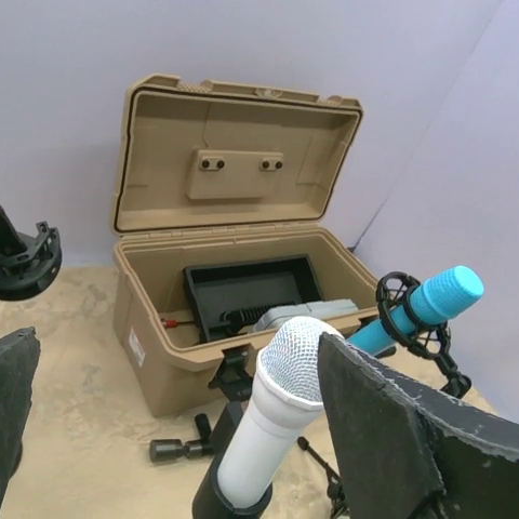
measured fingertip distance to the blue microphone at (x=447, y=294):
0.384m
